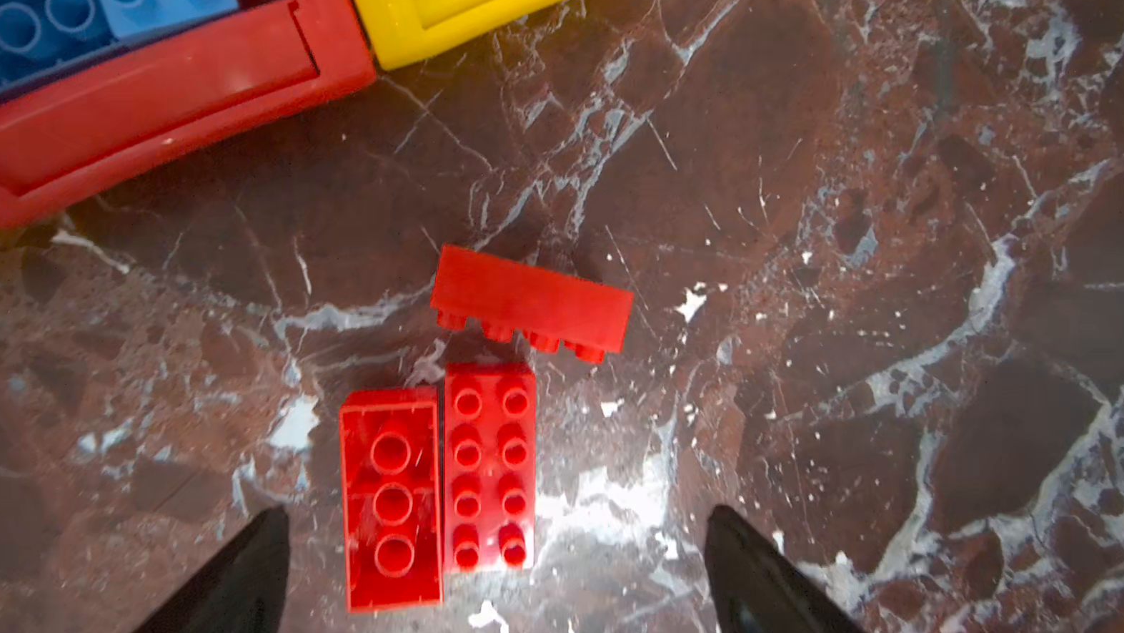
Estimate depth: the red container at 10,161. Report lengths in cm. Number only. 12.8
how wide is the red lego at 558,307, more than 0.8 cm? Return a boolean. True
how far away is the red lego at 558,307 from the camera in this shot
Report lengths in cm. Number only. 15.4
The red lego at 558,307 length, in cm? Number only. 6.3
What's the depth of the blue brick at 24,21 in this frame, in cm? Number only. 14.2
